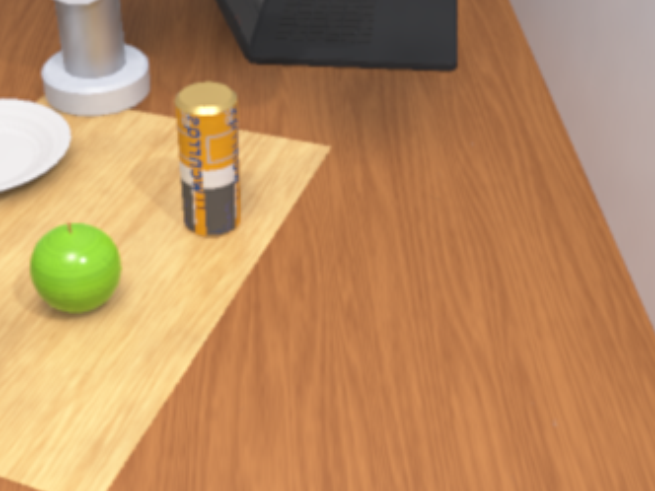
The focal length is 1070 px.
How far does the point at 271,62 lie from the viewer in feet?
4.055

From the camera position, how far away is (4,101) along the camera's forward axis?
1121 millimetres

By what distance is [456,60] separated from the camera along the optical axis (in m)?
1.227

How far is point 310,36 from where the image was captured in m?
1.271

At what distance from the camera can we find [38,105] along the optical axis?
1.113 m

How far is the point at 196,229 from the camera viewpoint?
0.960 meters

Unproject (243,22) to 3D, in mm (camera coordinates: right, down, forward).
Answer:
(-98, -258, 1239)

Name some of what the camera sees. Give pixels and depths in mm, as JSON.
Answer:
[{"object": "can", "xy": [210, 158], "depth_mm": 912}]

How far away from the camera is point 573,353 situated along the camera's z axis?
0.856m

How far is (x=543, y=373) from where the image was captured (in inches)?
32.97
